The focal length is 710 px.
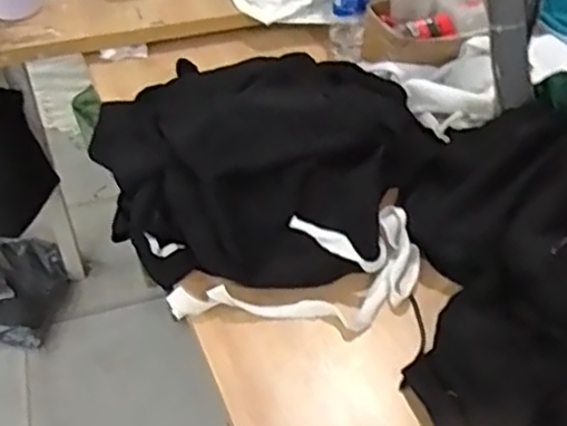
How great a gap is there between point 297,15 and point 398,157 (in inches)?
17.16

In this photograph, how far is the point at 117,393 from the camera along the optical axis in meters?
1.485

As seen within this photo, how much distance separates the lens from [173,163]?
84.0 centimetres

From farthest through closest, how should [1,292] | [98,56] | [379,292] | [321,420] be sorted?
[1,292] > [98,56] > [379,292] > [321,420]

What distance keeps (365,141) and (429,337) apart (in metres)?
0.233

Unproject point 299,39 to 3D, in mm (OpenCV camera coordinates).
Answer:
(25, -276, 1134)

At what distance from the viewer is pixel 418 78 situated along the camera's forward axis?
100.1 centimetres

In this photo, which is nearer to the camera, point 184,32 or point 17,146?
point 184,32

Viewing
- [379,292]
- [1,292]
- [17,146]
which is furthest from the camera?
[1,292]

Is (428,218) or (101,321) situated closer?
(428,218)

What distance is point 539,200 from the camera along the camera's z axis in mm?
764

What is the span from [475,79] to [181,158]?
0.451 m

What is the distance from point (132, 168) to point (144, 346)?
71.6cm

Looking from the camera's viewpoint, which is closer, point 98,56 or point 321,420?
point 321,420

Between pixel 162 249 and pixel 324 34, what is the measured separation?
512 millimetres

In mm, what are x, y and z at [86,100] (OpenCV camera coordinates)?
(-375, -213, 1361)

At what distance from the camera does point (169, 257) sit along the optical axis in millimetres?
796

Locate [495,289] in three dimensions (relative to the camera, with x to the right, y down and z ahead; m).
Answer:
(0.219, 0.079, 0.737)

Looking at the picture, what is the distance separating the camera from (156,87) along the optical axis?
3.327ft

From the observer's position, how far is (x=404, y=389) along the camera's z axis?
0.703 meters

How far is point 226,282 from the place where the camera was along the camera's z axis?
0.786 meters

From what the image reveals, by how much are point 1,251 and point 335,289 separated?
1165 millimetres

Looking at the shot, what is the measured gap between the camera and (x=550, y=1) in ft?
3.596
